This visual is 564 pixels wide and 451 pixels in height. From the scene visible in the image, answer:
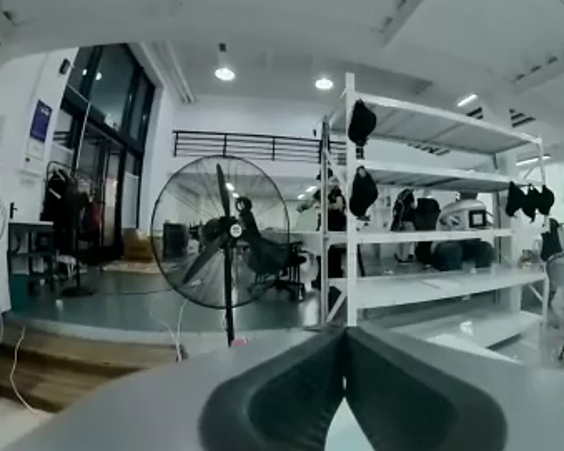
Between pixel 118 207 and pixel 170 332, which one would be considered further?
pixel 118 207

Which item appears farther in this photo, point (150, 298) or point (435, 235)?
point (150, 298)

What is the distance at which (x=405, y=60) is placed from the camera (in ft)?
6.200

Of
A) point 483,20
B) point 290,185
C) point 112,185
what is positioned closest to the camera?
point 483,20

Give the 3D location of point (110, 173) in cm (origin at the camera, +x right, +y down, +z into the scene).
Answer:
(-334.6, -92.8, 456.1)

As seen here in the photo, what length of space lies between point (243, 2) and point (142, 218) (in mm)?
5391

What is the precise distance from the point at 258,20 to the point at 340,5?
2.244 ft

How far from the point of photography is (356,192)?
124.0 centimetres

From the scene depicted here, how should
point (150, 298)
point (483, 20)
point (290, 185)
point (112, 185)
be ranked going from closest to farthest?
1. point (483, 20)
2. point (150, 298)
3. point (112, 185)
4. point (290, 185)

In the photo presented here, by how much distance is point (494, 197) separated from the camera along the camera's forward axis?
6.711ft

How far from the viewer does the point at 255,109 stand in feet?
23.076

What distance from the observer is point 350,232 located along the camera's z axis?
4.207ft

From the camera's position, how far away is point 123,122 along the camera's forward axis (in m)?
4.809

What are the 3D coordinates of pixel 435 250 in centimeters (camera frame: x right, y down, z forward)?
(160.9, 29.2, 234.4)

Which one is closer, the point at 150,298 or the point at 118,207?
the point at 150,298

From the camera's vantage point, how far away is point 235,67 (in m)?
5.705

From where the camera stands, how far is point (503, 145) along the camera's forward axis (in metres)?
1.703

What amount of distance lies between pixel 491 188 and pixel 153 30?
3285mm

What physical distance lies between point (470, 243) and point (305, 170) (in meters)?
5.509

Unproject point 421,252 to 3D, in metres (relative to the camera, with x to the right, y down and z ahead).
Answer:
(1.599, 0.333, 2.604)

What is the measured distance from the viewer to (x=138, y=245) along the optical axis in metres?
5.043

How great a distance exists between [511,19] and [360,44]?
1.424 m

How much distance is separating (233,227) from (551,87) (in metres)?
4.031
